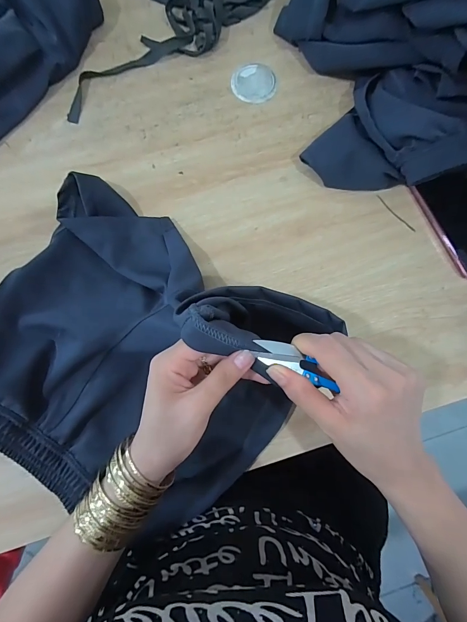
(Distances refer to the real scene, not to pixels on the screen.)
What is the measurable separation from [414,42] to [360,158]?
143 millimetres

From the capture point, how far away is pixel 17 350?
35.1 centimetres

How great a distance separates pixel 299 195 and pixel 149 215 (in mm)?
203

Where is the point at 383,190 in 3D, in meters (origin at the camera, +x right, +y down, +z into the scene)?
(0.203, -0.164, 0.424)

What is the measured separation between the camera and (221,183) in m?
0.425

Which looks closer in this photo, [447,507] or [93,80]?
[447,507]

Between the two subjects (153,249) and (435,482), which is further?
(153,249)

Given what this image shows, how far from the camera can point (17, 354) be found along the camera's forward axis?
0.349 m

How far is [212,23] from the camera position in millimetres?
440

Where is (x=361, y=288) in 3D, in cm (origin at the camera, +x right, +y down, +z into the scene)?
(16.3, -2.9, 40.0)

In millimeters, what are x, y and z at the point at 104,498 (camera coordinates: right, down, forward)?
(-98, 143, 238)

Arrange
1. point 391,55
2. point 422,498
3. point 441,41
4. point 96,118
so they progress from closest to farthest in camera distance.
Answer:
point 422,498 < point 441,41 < point 391,55 < point 96,118

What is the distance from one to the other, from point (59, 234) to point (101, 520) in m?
0.322

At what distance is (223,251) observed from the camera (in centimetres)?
40.9

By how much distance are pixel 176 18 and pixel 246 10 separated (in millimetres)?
106

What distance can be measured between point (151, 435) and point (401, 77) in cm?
50.6

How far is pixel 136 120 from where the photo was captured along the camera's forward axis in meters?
0.442

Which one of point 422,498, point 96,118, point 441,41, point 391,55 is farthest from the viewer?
point 96,118

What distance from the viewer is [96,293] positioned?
1.235 feet

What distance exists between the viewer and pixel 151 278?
1.230 feet

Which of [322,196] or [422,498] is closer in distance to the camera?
[422,498]

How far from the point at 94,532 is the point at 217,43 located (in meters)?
0.612

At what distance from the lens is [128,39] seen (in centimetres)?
46.6
